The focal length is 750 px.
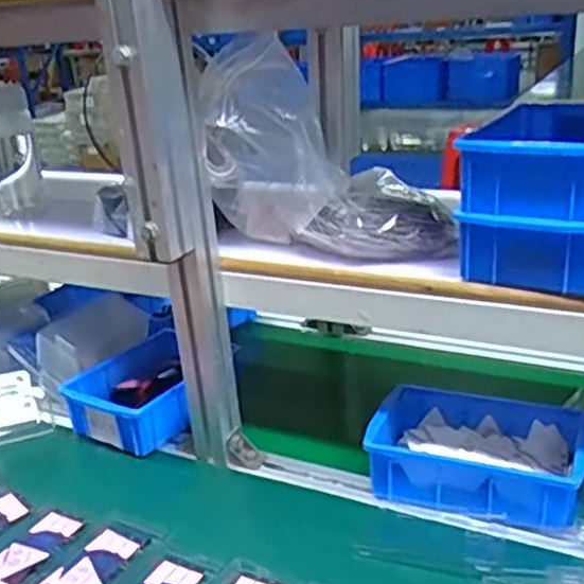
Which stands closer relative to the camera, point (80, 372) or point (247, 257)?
point (247, 257)

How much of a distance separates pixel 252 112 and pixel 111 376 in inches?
15.91

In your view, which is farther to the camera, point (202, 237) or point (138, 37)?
point (202, 237)

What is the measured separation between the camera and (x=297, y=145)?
0.69m

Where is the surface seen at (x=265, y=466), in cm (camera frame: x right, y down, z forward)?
(-3.0, 19.2, 81.0)

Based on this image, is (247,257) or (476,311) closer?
(476,311)

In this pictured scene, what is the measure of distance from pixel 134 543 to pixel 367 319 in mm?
307

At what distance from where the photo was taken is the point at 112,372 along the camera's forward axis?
92.7 centimetres

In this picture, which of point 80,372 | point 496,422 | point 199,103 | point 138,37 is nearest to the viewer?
point 138,37

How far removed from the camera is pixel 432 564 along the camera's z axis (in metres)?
0.66

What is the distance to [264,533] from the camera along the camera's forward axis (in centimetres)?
71.5

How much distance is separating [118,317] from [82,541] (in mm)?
402

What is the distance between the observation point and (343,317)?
0.73 meters

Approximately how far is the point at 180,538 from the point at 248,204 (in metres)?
0.35

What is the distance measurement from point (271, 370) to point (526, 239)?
1.758ft

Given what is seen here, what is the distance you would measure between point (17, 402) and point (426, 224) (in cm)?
56.7

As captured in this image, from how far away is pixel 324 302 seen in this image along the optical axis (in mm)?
731

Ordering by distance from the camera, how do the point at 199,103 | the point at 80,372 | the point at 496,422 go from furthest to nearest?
1. the point at 80,372
2. the point at 496,422
3. the point at 199,103

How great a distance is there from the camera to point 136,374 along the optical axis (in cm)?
95.2

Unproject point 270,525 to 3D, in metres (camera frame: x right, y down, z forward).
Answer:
(-0.021, 0.230, 0.725)

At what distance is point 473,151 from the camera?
0.61 m

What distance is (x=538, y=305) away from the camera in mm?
636

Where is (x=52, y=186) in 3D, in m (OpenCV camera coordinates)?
(-0.318, -0.140, 0.982)
